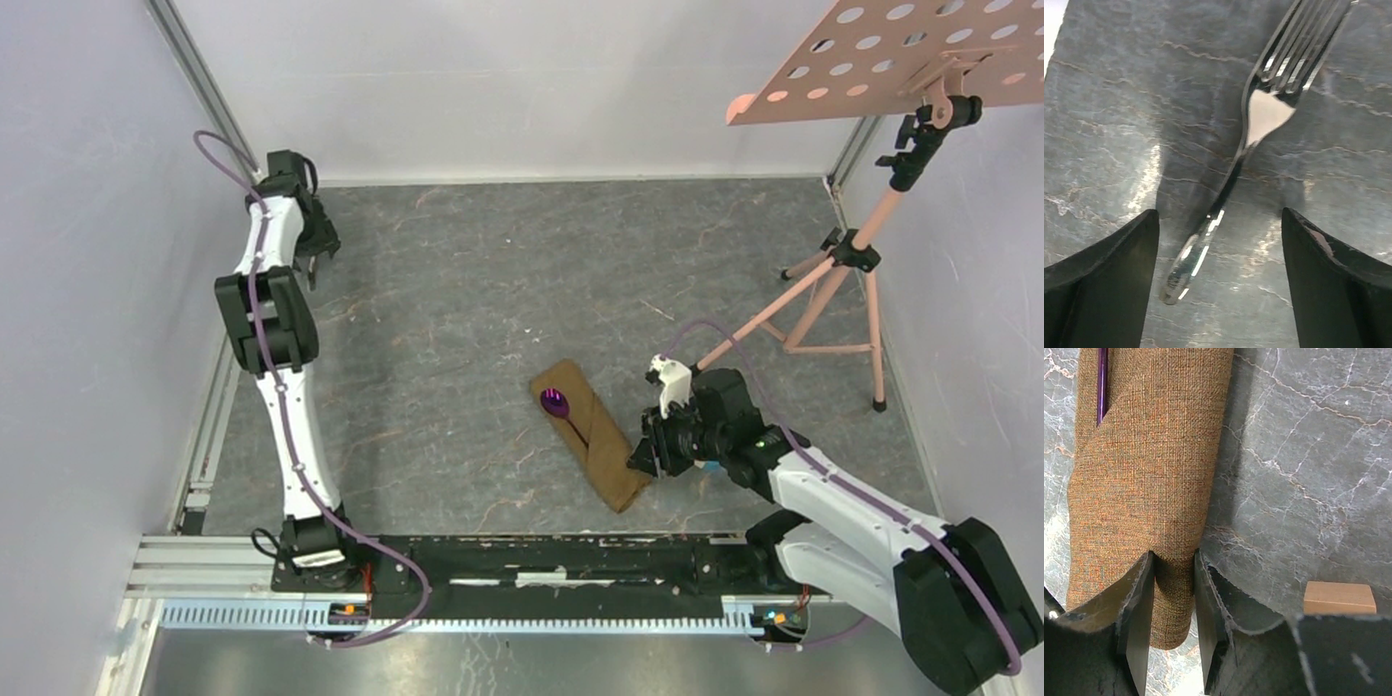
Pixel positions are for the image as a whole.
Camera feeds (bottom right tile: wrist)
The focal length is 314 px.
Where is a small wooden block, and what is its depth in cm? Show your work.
Pixel: (1339, 597)
Edge pixels: (1303, 597), (1373, 597)
Size in pixels = 1373 - 1303 = 70 px
Physical size ~ 2.6 cm
Depth = focal length * physical size / size in pixels = 314 * 2.6 / 70 = 11.7 cm
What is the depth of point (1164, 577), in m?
0.144
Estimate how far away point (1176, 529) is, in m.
0.135
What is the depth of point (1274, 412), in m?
0.141
